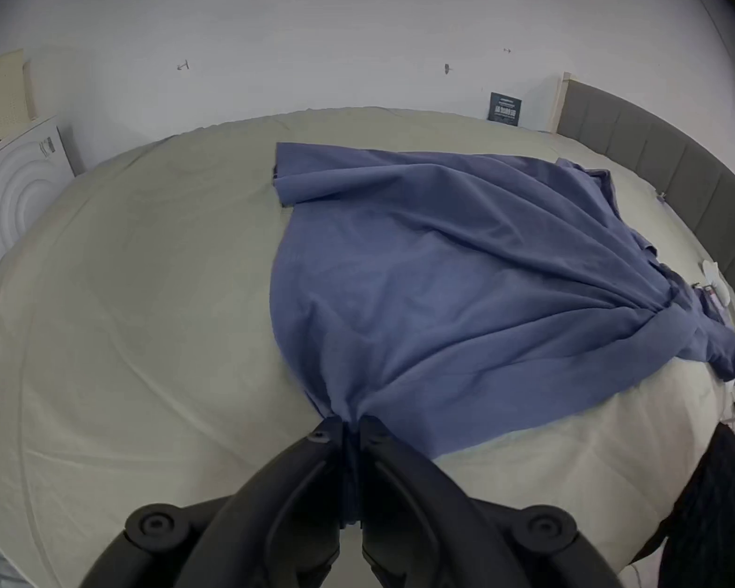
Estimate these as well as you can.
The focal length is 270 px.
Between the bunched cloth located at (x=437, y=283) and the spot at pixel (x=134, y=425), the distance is 21.9 centimetres.
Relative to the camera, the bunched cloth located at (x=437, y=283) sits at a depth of 17.5 centimetres.
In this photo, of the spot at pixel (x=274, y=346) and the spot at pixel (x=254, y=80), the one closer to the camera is the spot at pixel (x=274, y=346).
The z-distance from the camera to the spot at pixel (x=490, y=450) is 11.6 centimetres.
